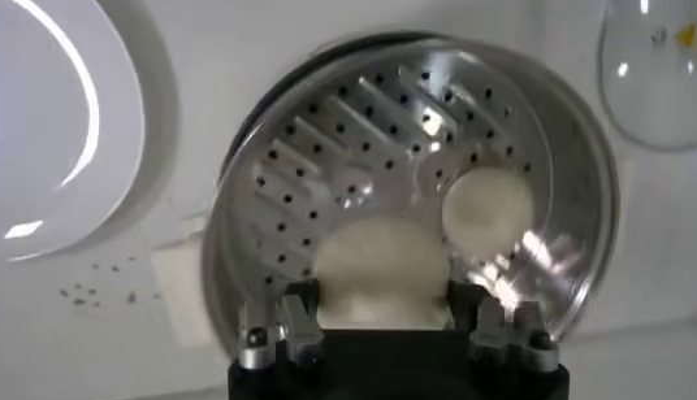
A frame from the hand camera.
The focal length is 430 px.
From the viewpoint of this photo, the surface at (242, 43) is 42.2 centimeters away.
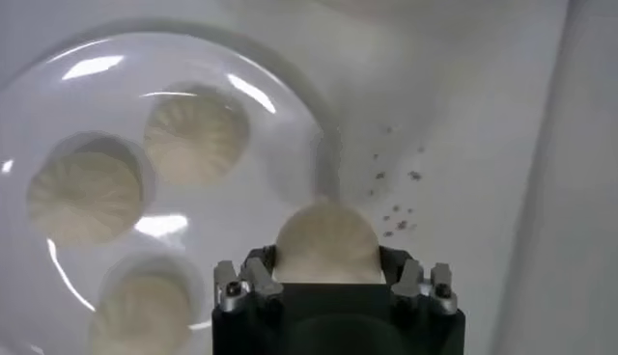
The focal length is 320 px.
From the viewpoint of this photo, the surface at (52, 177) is 24.5 centimeters away.
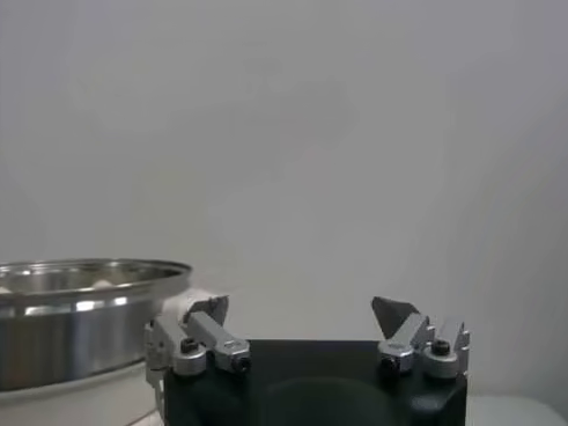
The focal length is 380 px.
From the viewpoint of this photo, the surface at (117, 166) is 60.6 centimeters away.
